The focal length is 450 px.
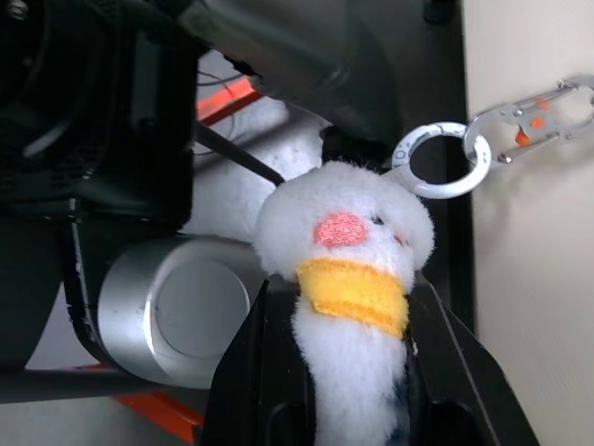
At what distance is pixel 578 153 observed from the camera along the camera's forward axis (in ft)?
0.56

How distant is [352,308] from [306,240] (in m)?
0.02

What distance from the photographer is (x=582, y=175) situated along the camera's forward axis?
0.551 ft

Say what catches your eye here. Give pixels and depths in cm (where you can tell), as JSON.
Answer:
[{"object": "white-yellow plush charm", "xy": [351, 248], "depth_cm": 7.3}, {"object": "clasp", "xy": [540, 117]}]

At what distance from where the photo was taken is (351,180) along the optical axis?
0.285 ft

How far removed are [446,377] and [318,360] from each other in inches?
0.72

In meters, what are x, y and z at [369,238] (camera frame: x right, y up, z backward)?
(0.012, -0.003, -0.075)

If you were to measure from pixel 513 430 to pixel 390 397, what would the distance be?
0.65 inches

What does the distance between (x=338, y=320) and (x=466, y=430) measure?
0.02m

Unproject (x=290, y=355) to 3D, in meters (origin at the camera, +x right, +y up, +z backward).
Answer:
(-0.001, -0.019, -0.066)

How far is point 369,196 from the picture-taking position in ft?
0.27

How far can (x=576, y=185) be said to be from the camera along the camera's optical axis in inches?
6.67

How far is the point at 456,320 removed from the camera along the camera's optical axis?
0.243ft

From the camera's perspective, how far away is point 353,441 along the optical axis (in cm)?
6.2

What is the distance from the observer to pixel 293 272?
0.257 ft
